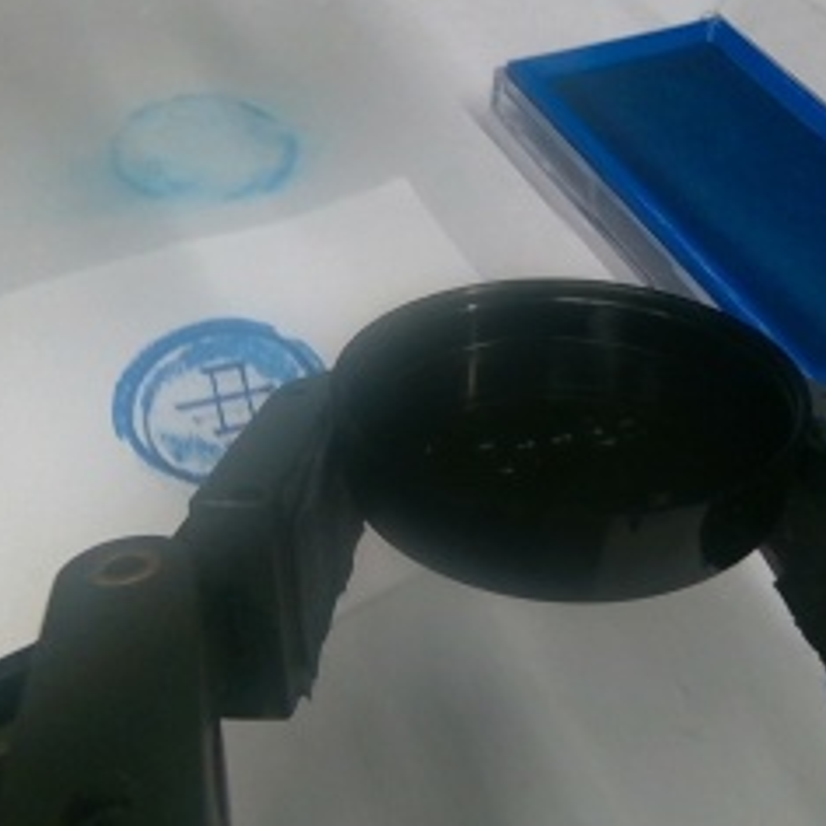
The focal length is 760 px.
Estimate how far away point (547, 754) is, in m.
0.132
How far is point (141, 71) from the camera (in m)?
0.221
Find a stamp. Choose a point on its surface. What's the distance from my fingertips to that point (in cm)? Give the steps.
Where the fingertips would meet: pixel (552, 450), depth ≈ 11.2 cm
Stamp: pixel (201, 379), depth ≈ 16.5 cm
Ahead = object depth − fingertip depth = 16.5 − 11.2 = 5.3 cm
Right of the fingertips ≈ -7.2 cm
Down from the fingertips ≈ -1.2 cm
Total distance = √(ahead² + right² + down²) = √(5.3² + (-7.2)² + (-1.2)²) = 9.0 cm
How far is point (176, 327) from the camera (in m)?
0.172
